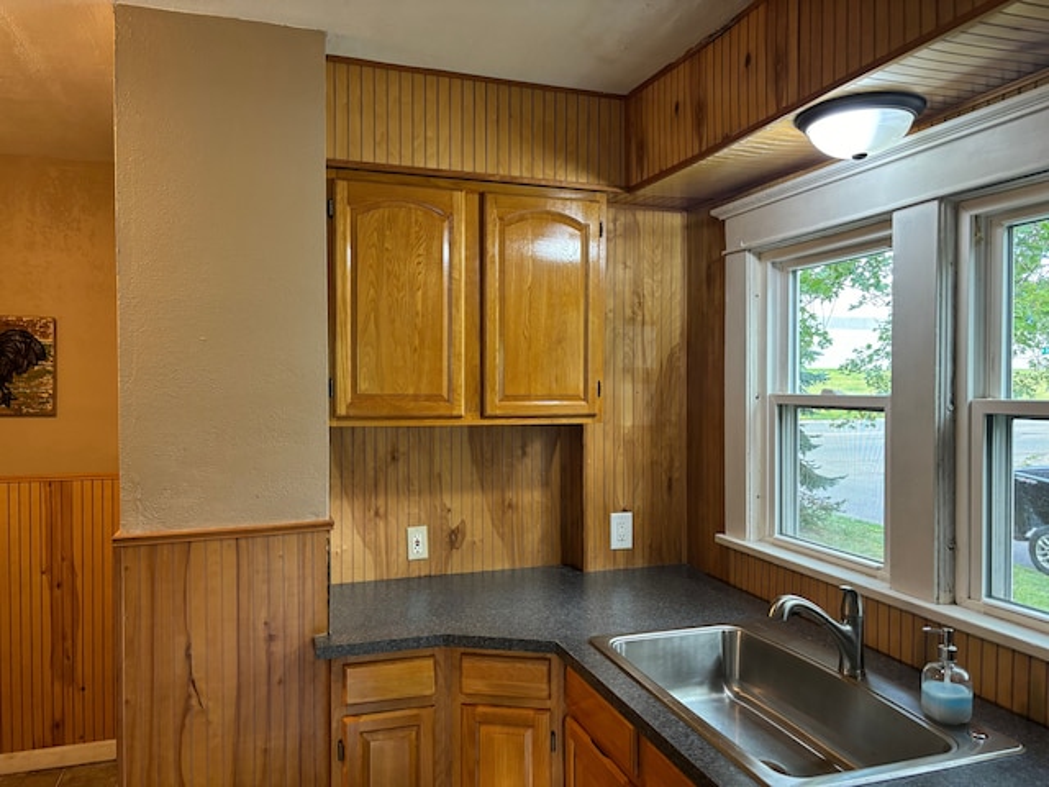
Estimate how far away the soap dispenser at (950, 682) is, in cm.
153.2
